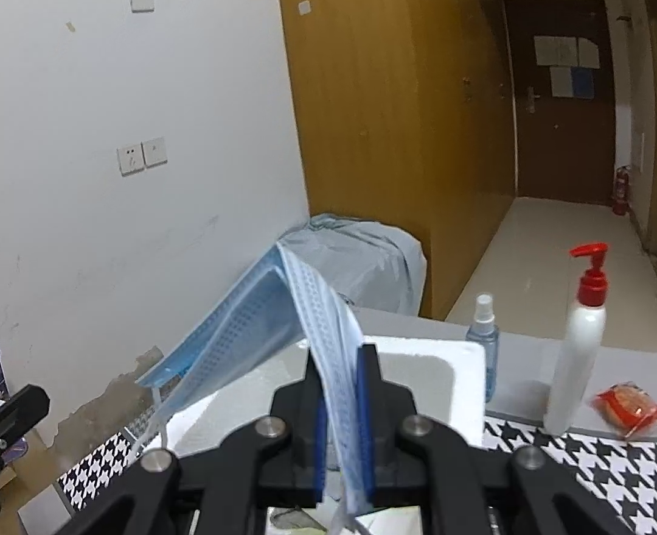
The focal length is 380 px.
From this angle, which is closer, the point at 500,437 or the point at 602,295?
the point at 602,295

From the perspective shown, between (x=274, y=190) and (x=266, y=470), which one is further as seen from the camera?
(x=274, y=190)

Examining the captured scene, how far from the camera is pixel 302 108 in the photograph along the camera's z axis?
1526 mm

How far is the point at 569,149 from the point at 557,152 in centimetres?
13.3

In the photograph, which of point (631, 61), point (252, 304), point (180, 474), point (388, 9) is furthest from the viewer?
point (631, 61)

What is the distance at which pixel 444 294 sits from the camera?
5.685ft

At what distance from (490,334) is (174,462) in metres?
0.350

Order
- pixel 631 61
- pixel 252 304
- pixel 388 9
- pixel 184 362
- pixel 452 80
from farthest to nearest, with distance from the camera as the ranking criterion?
1. pixel 631 61
2. pixel 452 80
3. pixel 388 9
4. pixel 184 362
5. pixel 252 304

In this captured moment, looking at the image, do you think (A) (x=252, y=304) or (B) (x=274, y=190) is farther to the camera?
(B) (x=274, y=190)

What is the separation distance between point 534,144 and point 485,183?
4.882ft

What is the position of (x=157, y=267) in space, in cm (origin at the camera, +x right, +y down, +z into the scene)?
(-56.3, 0.2, 113.7)

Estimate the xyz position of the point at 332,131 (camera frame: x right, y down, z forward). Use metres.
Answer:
(0.014, -0.567, 1.490)

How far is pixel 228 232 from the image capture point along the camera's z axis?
53.74 inches

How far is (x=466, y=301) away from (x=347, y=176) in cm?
95.9

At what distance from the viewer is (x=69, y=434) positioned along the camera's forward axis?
0.886m

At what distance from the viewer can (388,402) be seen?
88mm

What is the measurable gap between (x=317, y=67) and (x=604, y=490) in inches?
62.50

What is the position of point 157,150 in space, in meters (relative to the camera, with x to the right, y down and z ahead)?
(-0.550, -0.369, 1.066)

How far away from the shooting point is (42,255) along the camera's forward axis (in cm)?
81.2

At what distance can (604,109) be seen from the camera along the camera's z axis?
2.529 meters

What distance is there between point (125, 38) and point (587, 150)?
3670mm

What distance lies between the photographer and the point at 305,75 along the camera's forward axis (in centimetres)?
143.9

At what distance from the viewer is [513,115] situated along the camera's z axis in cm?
310.1
